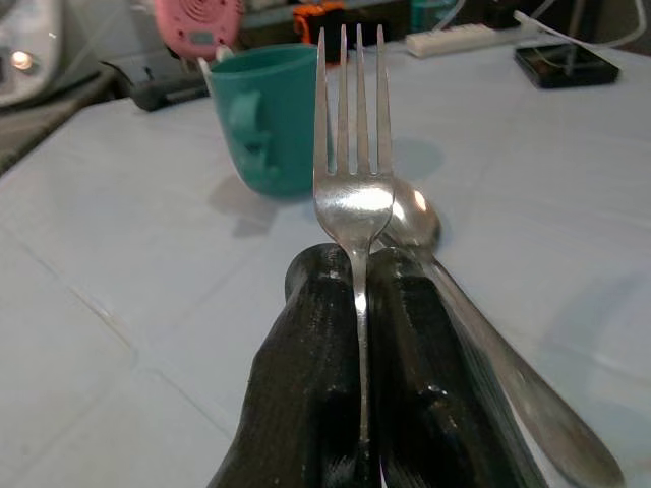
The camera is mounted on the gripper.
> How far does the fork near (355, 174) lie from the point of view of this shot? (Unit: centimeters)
That's 12.1 centimeters.
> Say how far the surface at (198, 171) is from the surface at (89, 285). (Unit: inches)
Roughly 6.1 inches in a straight line.
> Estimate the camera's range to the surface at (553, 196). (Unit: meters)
0.262 meters.
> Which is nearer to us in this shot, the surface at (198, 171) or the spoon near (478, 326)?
The spoon near (478, 326) is closest.
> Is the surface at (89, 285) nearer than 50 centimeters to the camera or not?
Yes.
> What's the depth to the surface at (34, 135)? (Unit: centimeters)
58.9 centimeters from the camera.
